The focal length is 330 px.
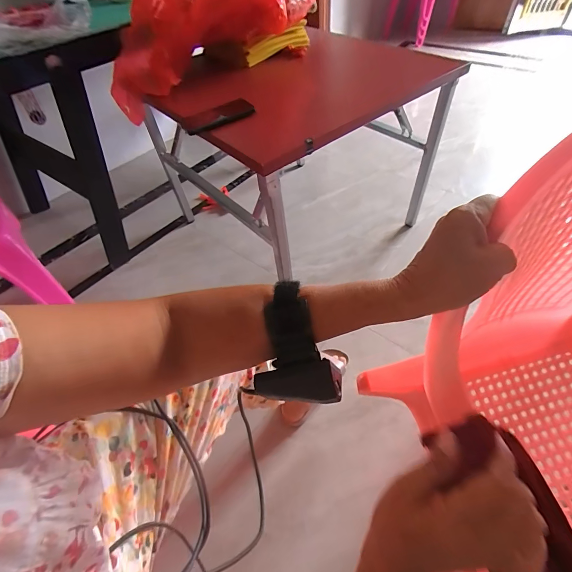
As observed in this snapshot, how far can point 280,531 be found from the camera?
69.2cm

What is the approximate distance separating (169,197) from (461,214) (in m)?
1.422

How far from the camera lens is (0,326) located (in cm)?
19.6

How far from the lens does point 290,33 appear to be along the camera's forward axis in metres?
0.894

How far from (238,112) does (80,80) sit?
46.5 centimetres

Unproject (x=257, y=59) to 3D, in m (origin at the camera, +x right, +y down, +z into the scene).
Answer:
(-0.082, -0.642, 0.913)

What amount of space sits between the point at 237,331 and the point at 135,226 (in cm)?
125.3

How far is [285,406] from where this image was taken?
0.808 metres

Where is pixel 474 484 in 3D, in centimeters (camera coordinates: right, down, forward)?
(12.2, 12.8, 21.2)

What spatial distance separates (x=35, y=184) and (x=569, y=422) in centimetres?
177.0

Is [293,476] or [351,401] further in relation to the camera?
[351,401]

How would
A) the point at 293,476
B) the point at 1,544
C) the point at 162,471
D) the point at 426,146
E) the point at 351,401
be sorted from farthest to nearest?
1. the point at 426,146
2. the point at 351,401
3. the point at 293,476
4. the point at 162,471
5. the point at 1,544

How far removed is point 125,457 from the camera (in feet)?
1.297

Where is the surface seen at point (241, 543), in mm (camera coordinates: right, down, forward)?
(-89, 518, 679)

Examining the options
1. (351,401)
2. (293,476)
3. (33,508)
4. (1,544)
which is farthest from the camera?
(351,401)

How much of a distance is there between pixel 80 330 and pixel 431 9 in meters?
2.889

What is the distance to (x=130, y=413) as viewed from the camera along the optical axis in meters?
0.425

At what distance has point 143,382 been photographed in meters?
0.254

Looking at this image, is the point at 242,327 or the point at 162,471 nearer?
the point at 242,327

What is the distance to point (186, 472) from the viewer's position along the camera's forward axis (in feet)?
1.447

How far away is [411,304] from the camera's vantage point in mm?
257

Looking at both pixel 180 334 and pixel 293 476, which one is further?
pixel 293 476

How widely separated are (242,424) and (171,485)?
15.86 inches
